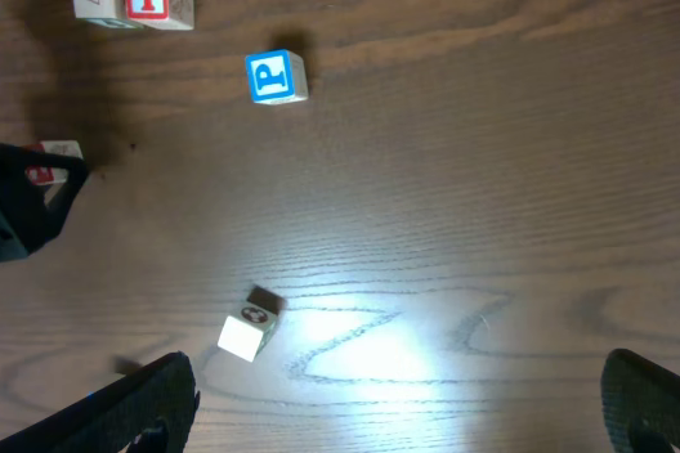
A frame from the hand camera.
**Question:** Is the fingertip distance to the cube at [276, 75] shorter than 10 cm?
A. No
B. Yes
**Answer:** A

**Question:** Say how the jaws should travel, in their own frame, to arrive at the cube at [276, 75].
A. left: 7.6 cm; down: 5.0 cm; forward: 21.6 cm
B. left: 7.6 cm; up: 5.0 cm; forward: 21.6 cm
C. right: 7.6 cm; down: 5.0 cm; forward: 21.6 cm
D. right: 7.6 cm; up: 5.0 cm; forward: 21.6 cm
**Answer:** B

